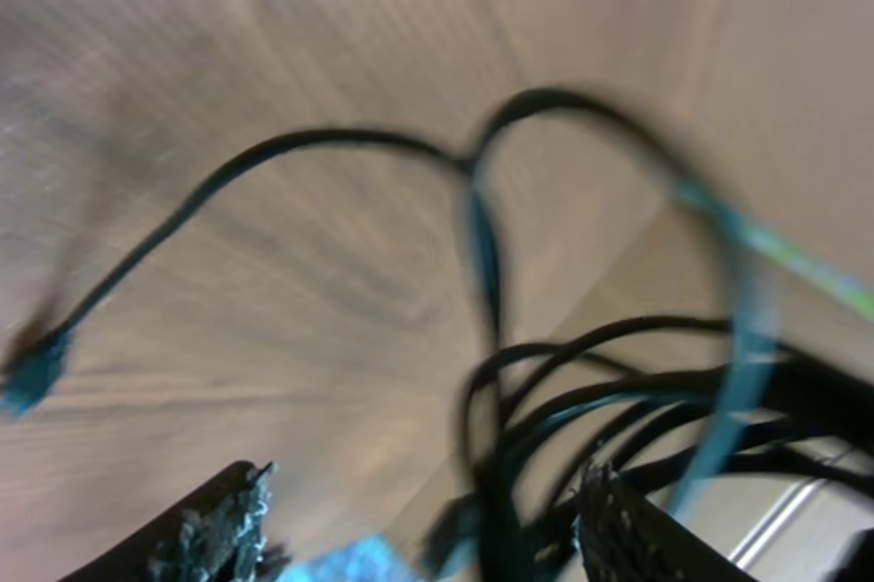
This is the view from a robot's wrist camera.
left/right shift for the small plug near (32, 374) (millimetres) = left: 163
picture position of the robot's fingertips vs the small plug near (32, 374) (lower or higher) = lower
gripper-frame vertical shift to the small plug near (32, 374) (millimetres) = down: 53
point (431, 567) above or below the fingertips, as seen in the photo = below
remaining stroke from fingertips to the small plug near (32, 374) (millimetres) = 115
